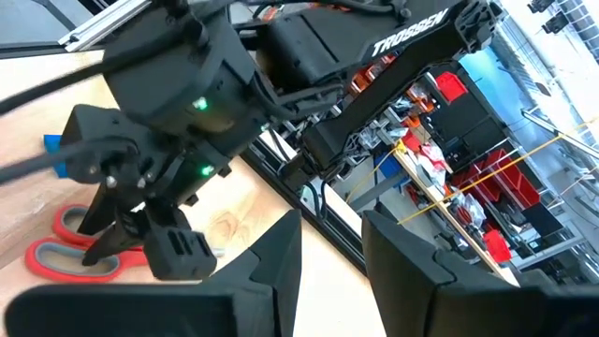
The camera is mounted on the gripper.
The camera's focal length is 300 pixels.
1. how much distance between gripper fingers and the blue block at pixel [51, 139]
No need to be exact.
approximately 330 millimeters
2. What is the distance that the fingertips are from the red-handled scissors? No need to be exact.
approximately 268 millimeters
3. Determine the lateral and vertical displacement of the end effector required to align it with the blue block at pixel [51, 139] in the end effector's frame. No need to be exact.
left 264 millimeters / down 21 millimeters
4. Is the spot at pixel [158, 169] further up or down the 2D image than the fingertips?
up
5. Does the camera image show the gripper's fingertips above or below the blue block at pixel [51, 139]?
below
